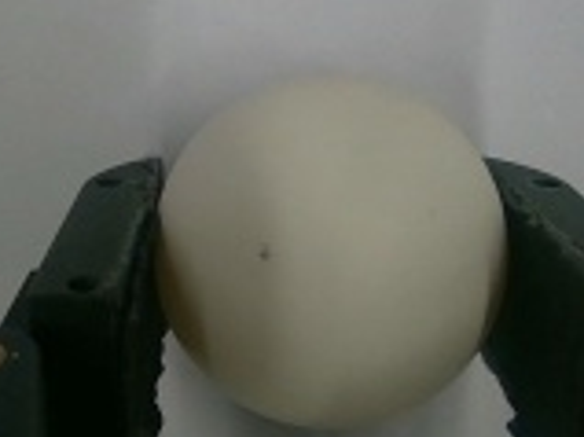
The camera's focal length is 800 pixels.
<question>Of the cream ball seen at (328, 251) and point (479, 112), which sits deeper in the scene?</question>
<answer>point (479, 112)</answer>
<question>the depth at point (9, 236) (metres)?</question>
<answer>0.116 metres</answer>
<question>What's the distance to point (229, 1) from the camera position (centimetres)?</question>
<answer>10.7 centimetres</answer>
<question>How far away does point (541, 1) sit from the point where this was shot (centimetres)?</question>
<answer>10.9 centimetres</answer>
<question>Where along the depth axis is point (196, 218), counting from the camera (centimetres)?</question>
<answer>7.6 centimetres</answer>
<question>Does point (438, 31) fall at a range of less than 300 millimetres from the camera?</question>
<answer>yes</answer>
